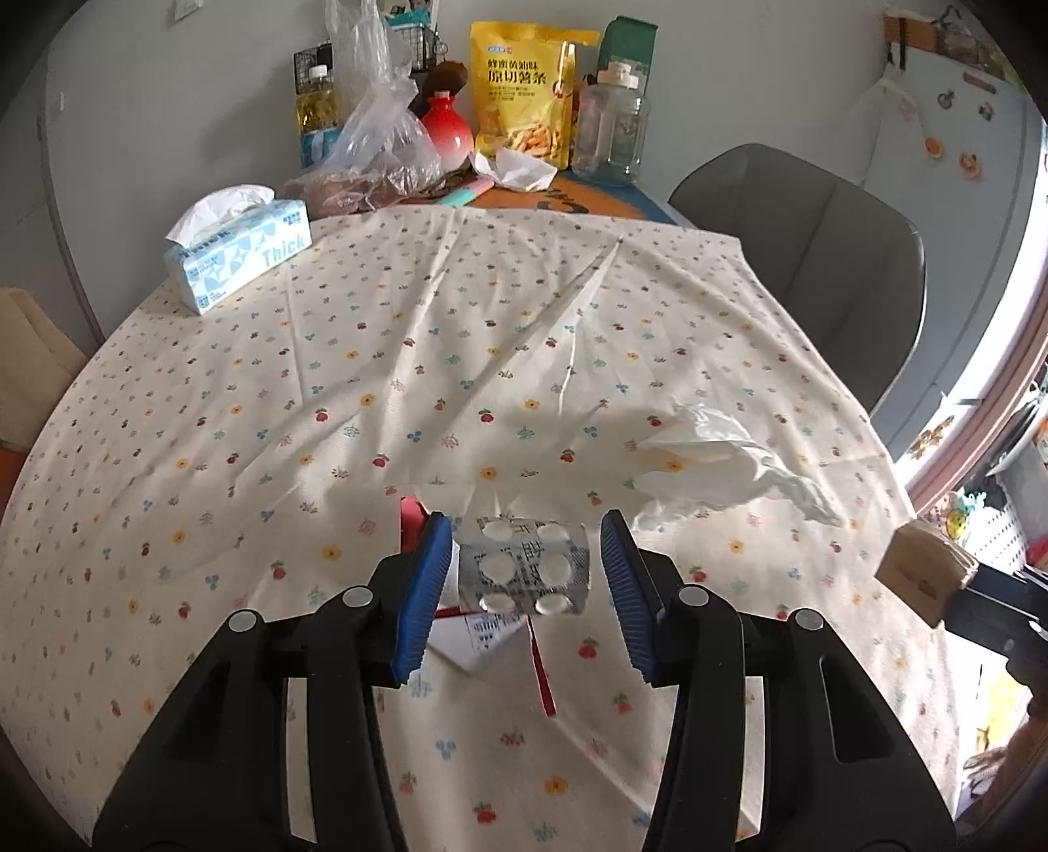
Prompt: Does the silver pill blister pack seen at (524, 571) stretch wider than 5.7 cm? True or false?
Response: false

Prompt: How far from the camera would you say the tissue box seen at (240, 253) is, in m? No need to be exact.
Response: approximately 0.27 m

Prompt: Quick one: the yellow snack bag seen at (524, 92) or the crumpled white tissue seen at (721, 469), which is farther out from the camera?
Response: the yellow snack bag

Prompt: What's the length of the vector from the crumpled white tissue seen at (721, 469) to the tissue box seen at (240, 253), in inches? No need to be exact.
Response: approximately 15 in

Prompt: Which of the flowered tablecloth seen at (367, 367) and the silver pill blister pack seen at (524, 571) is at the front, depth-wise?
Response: the silver pill blister pack

